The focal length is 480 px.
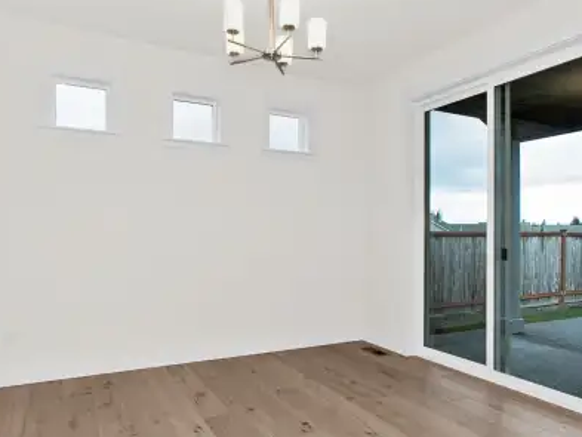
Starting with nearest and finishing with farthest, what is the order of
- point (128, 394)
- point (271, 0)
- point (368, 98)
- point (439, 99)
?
point (271, 0) < point (128, 394) < point (439, 99) < point (368, 98)

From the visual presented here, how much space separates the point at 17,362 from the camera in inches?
157

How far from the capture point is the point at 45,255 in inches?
161

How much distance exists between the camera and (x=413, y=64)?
14.9 feet

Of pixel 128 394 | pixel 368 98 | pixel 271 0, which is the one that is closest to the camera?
pixel 271 0

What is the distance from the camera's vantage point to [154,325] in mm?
4423

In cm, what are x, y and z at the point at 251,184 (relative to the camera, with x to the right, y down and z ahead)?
(-38, -34, 485)

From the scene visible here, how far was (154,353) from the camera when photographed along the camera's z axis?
14.5ft

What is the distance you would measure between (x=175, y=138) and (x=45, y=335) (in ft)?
6.44

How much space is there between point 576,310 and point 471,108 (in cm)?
189

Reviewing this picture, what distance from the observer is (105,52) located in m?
4.28

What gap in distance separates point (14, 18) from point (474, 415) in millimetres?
4478

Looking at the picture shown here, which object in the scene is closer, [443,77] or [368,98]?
[443,77]

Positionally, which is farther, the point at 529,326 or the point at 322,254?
the point at 322,254

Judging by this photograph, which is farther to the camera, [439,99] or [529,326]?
[439,99]

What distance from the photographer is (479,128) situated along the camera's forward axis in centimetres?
395

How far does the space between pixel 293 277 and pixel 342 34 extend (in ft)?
7.98

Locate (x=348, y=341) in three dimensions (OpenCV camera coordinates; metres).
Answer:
(0.65, 1.36, 5.27)

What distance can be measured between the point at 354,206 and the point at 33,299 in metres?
3.16

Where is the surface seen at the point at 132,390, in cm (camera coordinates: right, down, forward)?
(-118, 130, 378)

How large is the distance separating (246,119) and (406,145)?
1.62 meters

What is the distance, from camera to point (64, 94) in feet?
13.9

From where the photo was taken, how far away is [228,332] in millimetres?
4722
